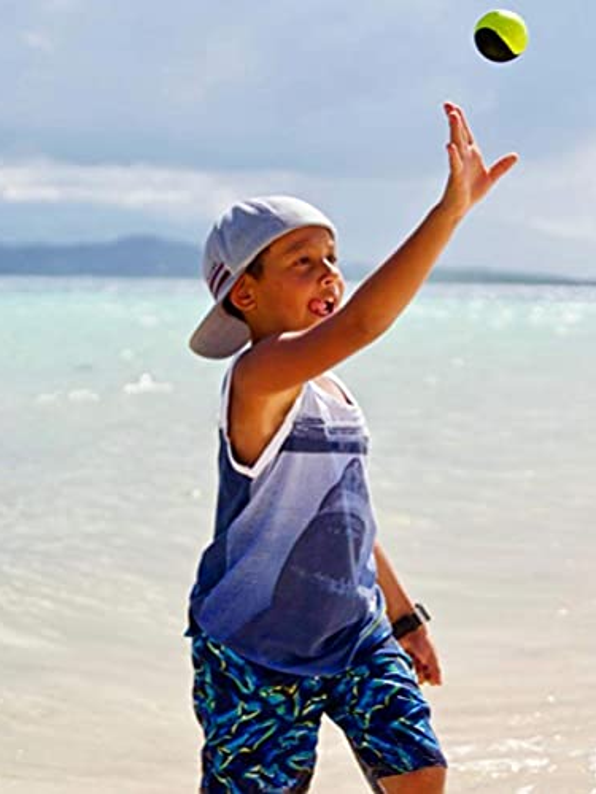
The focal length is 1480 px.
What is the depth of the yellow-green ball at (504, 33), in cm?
345.9
